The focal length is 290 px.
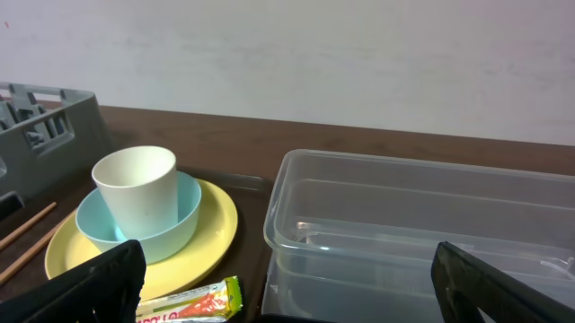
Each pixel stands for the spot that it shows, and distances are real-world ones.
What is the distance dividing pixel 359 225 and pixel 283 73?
349mm

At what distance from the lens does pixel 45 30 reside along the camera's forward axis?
601mm

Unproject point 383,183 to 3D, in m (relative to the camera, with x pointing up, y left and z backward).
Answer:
(-0.024, -0.101, -0.300)

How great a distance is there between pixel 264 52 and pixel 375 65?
0.690 feet

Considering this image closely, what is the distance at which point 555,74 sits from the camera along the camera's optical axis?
49.7 cm

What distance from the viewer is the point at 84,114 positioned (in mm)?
423

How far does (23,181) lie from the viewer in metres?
0.34

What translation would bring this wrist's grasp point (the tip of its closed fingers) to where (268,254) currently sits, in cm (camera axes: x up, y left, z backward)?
(-6.3, 1.7, -20.8)

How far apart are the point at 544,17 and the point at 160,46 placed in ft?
2.21

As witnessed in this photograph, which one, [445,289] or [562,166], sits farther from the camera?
[562,166]

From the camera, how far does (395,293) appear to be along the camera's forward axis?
0.644ft

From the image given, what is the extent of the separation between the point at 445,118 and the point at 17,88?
750 millimetres

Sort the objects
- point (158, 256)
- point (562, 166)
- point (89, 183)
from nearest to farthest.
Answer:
point (158, 256)
point (89, 183)
point (562, 166)

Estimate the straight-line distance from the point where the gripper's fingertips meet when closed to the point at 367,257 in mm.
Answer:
105

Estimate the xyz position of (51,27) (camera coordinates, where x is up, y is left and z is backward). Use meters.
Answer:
(0.275, 0.482, -0.597)

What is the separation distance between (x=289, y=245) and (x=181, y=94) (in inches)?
20.73

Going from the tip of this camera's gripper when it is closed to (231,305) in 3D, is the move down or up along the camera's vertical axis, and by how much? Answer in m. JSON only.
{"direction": "down", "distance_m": 0.085}

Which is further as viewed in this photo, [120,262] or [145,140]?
[145,140]

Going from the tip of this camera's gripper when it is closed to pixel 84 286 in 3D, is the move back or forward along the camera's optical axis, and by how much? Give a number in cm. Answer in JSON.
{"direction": "back", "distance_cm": 2.6}

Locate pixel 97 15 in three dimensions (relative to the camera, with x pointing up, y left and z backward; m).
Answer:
(0.286, 0.370, -0.571)

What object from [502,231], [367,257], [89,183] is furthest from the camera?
[89,183]

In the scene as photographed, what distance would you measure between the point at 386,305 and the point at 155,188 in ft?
0.70

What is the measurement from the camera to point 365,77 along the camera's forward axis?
54.9 centimetres

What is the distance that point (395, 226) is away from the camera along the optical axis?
1.097ft

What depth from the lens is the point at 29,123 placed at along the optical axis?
0.34 metres

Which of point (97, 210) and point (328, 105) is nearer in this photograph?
point (97, 210)

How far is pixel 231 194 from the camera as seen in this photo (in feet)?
1.29
